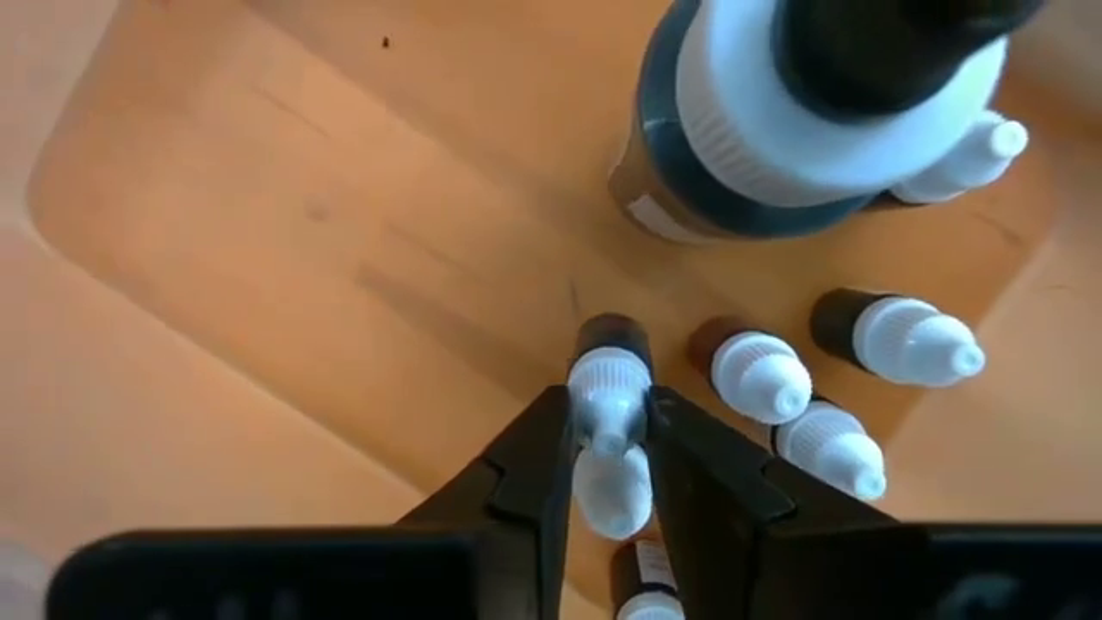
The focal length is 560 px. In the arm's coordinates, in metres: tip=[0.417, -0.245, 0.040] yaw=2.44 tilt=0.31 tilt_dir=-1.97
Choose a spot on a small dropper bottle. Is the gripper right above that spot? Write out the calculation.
Small dropper bottle: pixel (606, 383)
Going straight down, the gripper lands at: (614, 404)
Offset right in the picture ≈ -0.001 m
Offset up in the picture ≈ 0.004 m
Picture right, in the arm's axes = (cos(yaw), sin(yaw)) = (cos(2.44), sin(2.44)) = (-0.764, 0.645)
Picture up, in the arm's axes = (-sin(yaw), cos(yaw)) = (-0.645, -0.764)
Move = offset right × picture right + offset up × picture up = -0.001 × (-0.764, 0.645) + 0.004 × (-0.645, -0.764) = (-0.002, -0.004) m
Goal = tip + move = (0.417, -0.245) + (-0.002, -0.004) = (0.415, -0.249) m
Distance to move = √((-0.002)² + (-0.004)²) = 0.004 m
Lined up (within 0.02 m)? 0.004 < 0.02, so yes
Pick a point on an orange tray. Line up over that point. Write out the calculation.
Orange tray: pixel (222, 205)
Going straight down, the gripper lands at: (614, 404)
Offset right in the picture ≈ -0.106 m
Offset up in the picture ≈ 0.044 m
Picture right, in the arm's axes = (cos(yaw), sin(yaw)) = (cos(2.44), sin(2.44)) = (-0.764, 0.645)
Picture up, in the arm's axes = (-sin(yaw), cos(yaw)) = (-0.645, -0.764)
Move = offset right × picture right + offset up × picture up = -0.106 × (-0.764, 0.645) + 0.044 × (-0.645, -0.764) = (0.053, -0.102) m
Goal = tip + move = (0.417, -0.245) + (0.053, -0.102) = (0.470, -0.347) m
Distance to move = √(0.053² + (-0.102)²) = 0.115 m
Lined up before moving (within 0.02 m)? 0.115 ≥ 0.02, so no
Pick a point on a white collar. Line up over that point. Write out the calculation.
White collar: pixel (758, 136)
Going straight down, the gripper lands at: (614, 404)
Offset right in the picture ≈ 0.014 m
Offset up in the picture ≈ 0.038 m
Picture right, in the arm's axes = (cos(yaw), sin(yaw)) = (cos(2.44), sin(2.44)) = (-0.764, 0.645)
Picture up, in the arm's axes = (-sin(yaw), cos(yaw)) = (-0.645, -0.764)
Move = offset right × picture right + offset up × picture up = 0.014 × (-0.764, 0.645) + 0.038 × (-0.645, -0.764) = (-0.035, -0.020) m
Goal = tip + move = (0.417, -0.245) + (-0.035, -0.020) = (0.382, -0.265) m
Distance to move = √((-0.035)² + (-0.020)²) = 0.040 m
Lined up before moving (within 0.02 m)? 0.040 ≥ 0.02, so no
